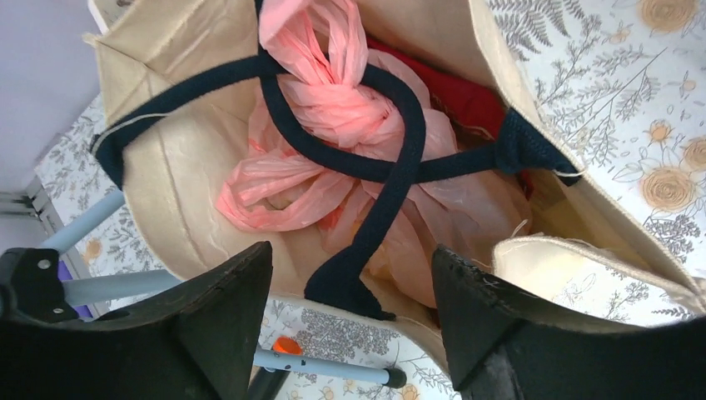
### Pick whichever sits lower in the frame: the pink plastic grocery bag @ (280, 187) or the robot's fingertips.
The robot's fingertips

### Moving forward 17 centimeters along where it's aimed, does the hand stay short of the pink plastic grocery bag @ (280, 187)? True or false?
False

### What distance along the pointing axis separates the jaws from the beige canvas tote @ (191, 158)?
9 centimeters

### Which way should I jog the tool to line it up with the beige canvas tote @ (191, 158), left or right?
Left

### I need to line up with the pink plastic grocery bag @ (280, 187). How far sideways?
Left 5 centimeters

